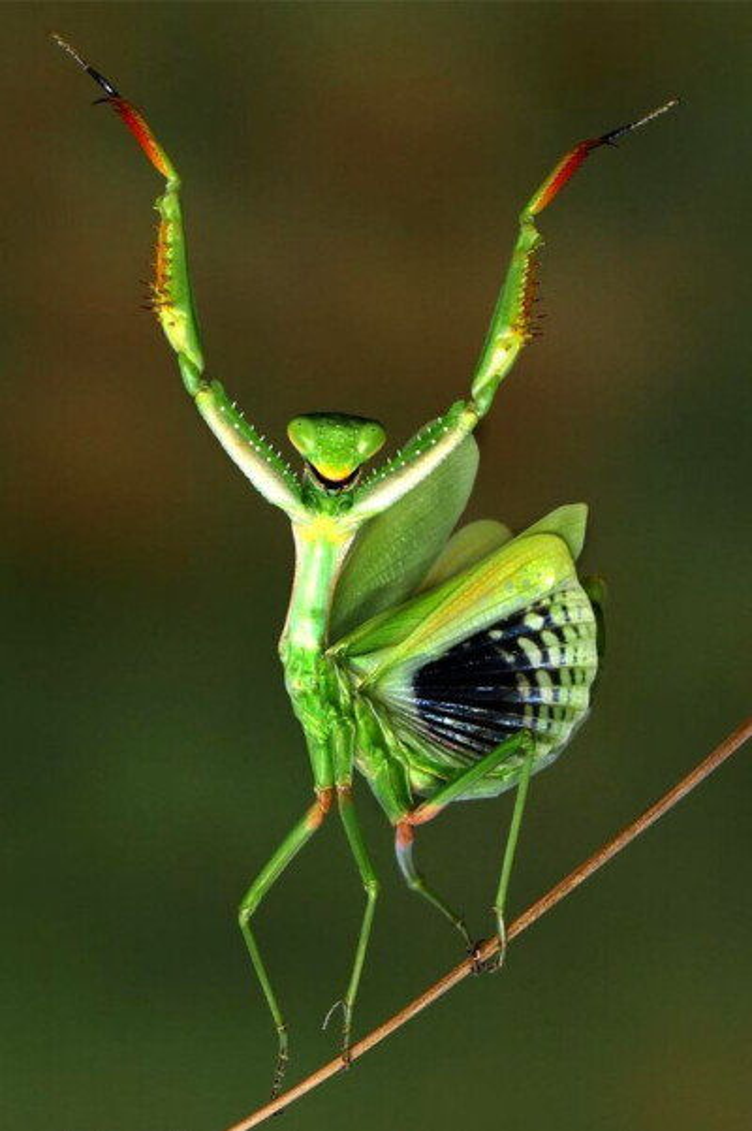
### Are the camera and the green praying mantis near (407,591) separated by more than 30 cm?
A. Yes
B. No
B. No

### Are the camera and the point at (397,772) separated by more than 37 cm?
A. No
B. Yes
A. No

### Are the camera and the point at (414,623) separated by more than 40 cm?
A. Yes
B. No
B. No

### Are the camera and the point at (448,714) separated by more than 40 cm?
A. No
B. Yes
A. No

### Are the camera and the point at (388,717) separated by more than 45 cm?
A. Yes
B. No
B. No

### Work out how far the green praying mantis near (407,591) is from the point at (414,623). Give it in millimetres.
10 mm

